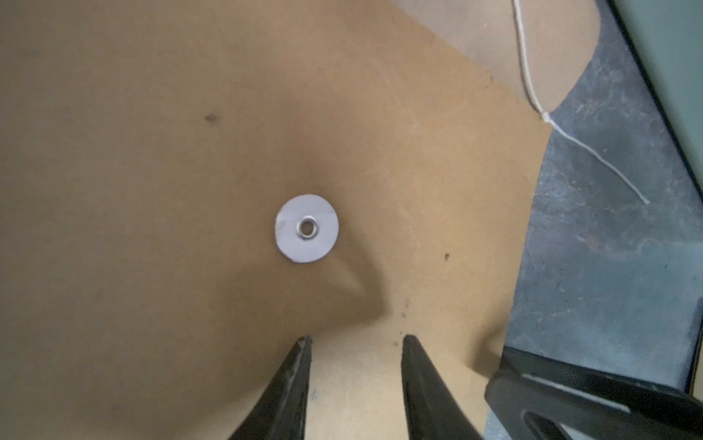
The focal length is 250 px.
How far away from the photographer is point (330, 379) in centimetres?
9.9

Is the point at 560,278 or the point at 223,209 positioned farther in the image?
the point at 560,278

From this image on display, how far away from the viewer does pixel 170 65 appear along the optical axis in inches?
2.94

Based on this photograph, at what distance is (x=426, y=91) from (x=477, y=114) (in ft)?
0.102

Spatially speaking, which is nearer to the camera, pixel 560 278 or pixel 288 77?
pixel 288 77

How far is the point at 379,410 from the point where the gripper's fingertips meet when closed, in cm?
3.5

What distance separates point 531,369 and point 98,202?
18.9cm

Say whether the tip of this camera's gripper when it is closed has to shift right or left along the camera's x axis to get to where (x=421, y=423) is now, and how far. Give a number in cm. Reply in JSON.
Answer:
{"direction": "right", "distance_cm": 1.8}

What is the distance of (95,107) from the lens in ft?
0.225

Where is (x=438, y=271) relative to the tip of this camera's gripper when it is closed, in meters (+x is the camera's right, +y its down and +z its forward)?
(0.040, -0.025, 0.021)

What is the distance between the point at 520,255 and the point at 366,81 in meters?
0.123

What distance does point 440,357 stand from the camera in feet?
0.391

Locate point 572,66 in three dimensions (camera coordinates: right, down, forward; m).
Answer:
(0.139, -0.088, 0.157)

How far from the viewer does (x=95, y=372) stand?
0.071 m

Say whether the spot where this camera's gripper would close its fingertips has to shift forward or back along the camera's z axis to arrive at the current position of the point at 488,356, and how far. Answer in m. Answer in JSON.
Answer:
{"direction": "forward", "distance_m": 0.036}

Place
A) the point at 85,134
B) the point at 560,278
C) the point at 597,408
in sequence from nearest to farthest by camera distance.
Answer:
the point at 85,134
the point at 597,408
the point at 560,278

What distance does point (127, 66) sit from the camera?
71 mm

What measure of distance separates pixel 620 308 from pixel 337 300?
0.851 feet

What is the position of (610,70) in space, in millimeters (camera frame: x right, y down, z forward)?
(183, -96, 175)

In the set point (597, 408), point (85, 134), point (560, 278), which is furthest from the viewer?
point (560, 278)

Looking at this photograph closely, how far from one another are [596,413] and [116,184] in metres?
0.182

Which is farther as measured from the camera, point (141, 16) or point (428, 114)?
point (428, 114)

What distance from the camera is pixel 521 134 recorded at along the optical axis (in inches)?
5.28

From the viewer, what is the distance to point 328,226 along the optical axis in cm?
9.3

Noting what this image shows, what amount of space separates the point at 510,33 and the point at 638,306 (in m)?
0.258

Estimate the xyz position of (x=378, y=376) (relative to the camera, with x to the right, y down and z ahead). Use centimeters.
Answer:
(1.0, 6.7, 10.7)

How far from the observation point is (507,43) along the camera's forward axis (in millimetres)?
130
